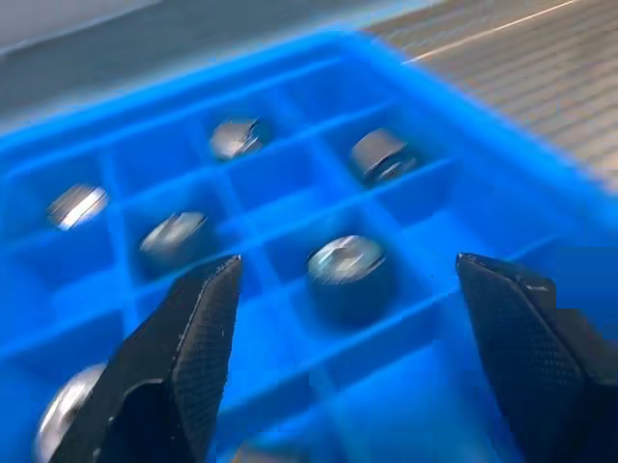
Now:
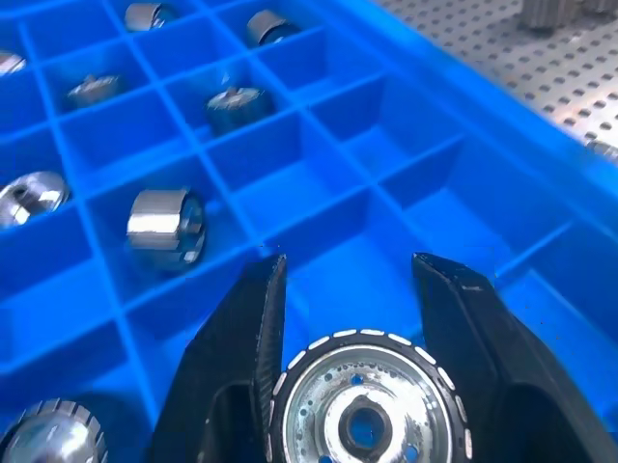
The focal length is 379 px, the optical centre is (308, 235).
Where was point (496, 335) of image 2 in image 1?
on the gripper
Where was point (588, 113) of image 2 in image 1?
out of view
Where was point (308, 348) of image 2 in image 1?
out of view
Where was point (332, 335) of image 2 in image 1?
out of view
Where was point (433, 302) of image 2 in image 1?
on the gripper
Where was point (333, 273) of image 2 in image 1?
out of view
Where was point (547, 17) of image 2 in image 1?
out of view
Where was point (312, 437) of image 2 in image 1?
out of view
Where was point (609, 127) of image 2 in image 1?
out of view
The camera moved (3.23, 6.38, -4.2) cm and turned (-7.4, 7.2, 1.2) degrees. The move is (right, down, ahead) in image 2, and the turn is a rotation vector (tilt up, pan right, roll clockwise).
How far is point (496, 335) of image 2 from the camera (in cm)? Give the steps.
In image 1: it moves with the camera, so can't triangulate
Depth by eye ≈ 6.8 cm
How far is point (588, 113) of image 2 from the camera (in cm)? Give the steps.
In image 1: out of view, so can't triangulate
Depth by eye ≈ 23.2 cm
